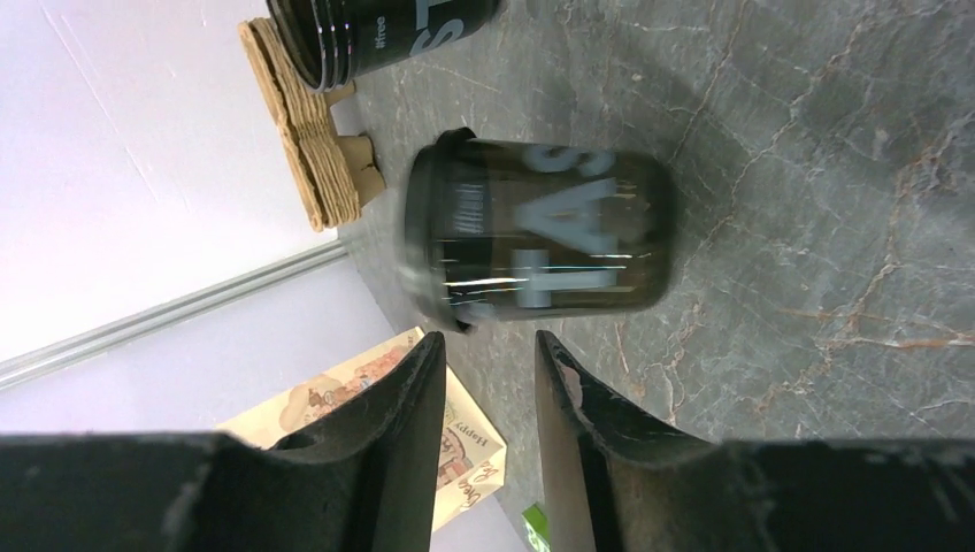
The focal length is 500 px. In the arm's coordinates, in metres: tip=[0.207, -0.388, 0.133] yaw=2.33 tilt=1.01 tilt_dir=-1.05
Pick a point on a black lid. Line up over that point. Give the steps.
Black lid: at (417, 201)
Spot straight below the gripper: (645, 264)
Gap right in the image ≈ -0.048 m
Gap up in the image ≈ 0.022 m
Image right, in the arm's axes = (cos(yaw), sin(yaw)) = (cos(2.33), sin(2.33)) = (-0.688, 0.725)
Image up, in the arm's axes = (-sin(yaw), cos(yaw)) = (-0.725, -0.688)
Move = gap right · image right + gap up · image up = -0.048 · (-0.688, 0.725) + 0.022 · (-0.725, -0.688) = (0.017, -0.050) m
Goal = tip + move = (0.207, -0.388) + (0.017, -0.050) = (0.224, -0.438) m
Length of the move = √(0.017² + (-0.050)²) = 0.053 m
Lined up to begin with (within 0.02 m)? 0.053 ≥ 0.02, so no
